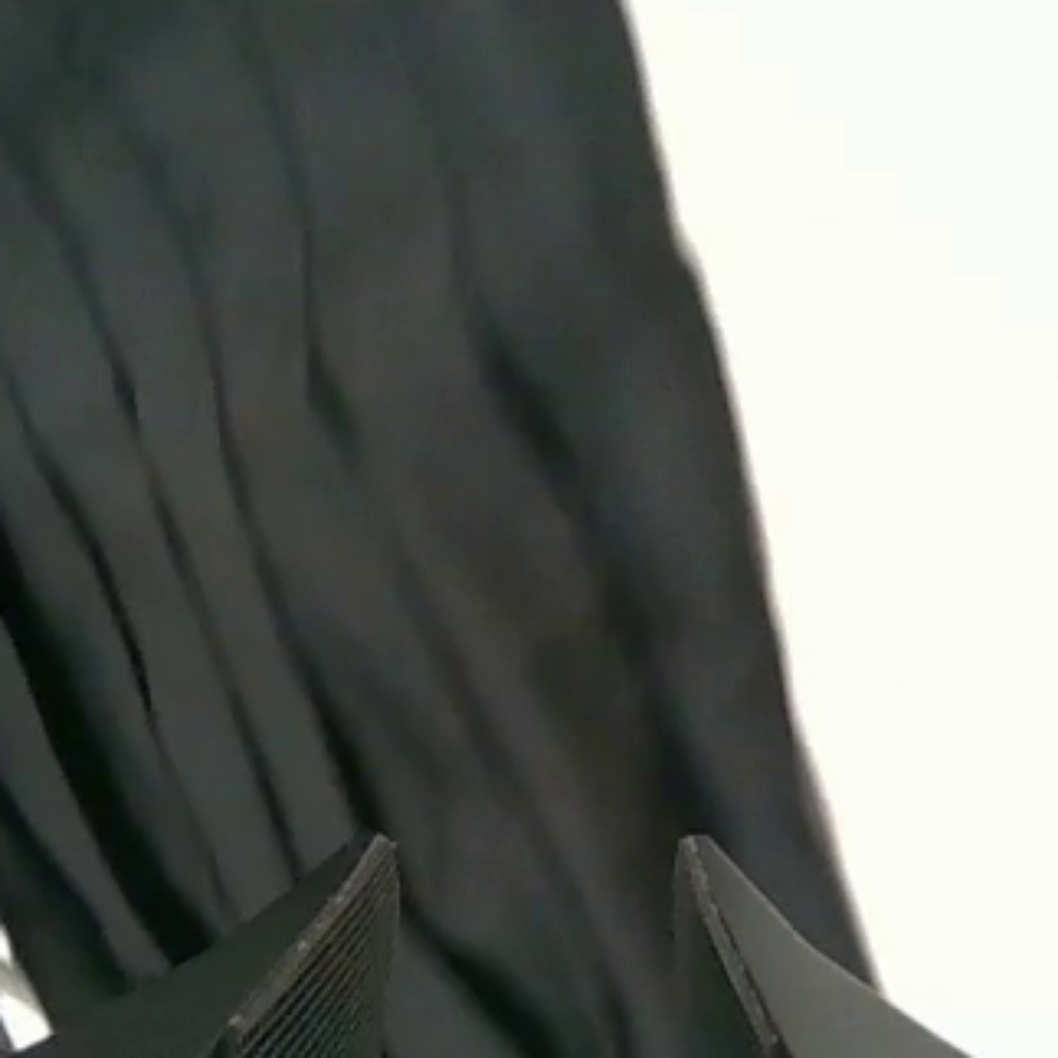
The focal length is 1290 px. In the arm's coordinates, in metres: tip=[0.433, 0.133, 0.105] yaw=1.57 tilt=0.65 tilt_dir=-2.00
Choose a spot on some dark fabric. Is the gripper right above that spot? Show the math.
Dark fabric: at (171, 316)
Going straight down, the gripper lands at: (870, 540)
Gap right in the picture ≈ -0.161 m
Gap up in the picture ≈ 0.007 m
Picture right, in the arm's axes = (cos(yaw), sin(yaw)) = (cos(1.57), sin(1.57)) = (0.001, 1.000)
Picture up, in the arm's axes = (-sin(yaw), cos(yaw)) = (-1.000, 0.001)
Move = gap right × picture right + gap up × picture up = -0.161 × (0.001, 1.000) + 0.007 × (-1.000, 0.001) = (-0.007, -0.161) m
Target = tip + move = (0.433, 0.133) + (-0.007, -0.161) = (0.426, -0.028) m
Distance to move = √((-0.007)² + (-0.161)²) = 0.161 m
Lined up (within 0.02 m)? 0.161 ≥ 0.02, so no
